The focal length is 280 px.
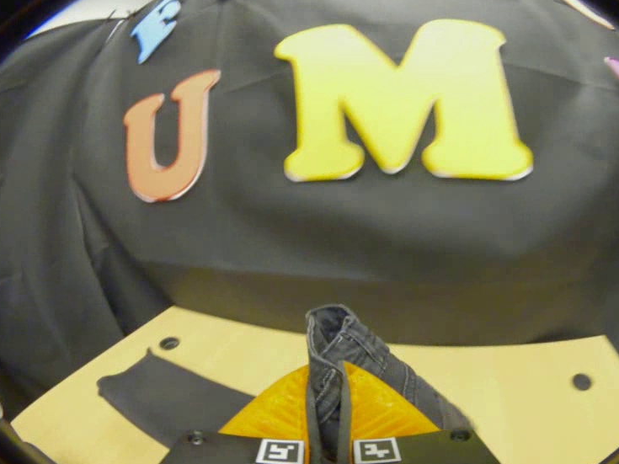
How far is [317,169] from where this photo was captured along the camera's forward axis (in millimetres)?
368

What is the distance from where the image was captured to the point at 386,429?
6.1 cm

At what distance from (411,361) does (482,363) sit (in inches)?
4.48

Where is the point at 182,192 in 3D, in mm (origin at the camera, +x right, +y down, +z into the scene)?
(-243, -89, 471)

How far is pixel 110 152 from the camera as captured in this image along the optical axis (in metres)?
0.462

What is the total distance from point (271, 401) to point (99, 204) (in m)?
0.651

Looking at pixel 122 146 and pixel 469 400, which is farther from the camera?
pixel 122 146

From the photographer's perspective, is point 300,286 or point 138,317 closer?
point 300,286

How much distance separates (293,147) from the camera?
0.375 metres

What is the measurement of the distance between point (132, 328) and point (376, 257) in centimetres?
68.8

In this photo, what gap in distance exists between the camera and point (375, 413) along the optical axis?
0.072 meters

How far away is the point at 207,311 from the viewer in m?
0.513

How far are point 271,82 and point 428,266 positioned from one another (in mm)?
397

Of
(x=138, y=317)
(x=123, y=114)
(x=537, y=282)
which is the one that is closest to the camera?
(x=537, y=282)

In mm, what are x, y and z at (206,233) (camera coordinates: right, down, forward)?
(-187, 1, 467)

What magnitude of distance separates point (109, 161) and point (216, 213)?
0.328 meters

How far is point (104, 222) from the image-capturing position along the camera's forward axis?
1.676 ft

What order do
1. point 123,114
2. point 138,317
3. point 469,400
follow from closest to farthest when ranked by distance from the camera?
1. point 469,400
2. point 123,114
3. point 138,317

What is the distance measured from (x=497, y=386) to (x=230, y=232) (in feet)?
1.631

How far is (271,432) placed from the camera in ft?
0.199

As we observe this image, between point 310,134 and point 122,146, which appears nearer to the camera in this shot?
point 310,134

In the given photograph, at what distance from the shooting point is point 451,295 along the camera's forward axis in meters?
0.349

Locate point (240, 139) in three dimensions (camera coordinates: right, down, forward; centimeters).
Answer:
(-11.3, -17.1, 40.6)
